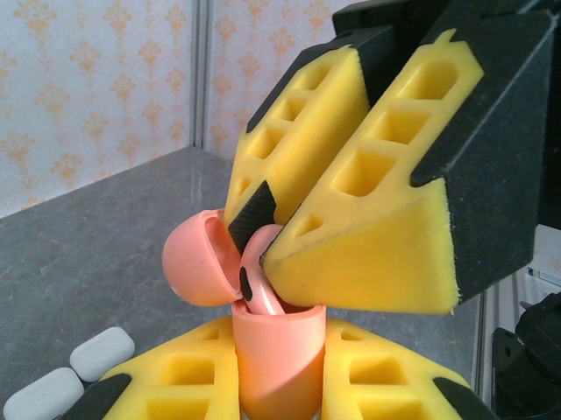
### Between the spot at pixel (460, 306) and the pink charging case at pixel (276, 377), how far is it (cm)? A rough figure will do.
approximately 56 cm

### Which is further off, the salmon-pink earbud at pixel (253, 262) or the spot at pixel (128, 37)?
the spot at pixel (128, 37)

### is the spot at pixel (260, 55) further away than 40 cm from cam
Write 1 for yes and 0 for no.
1

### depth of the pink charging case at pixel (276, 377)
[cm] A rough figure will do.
approximately 7 cm

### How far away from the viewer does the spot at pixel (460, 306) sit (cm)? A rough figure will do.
approximately 54 cm

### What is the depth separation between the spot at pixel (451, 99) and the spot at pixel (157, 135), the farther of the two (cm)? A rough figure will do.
approximately 74 cm

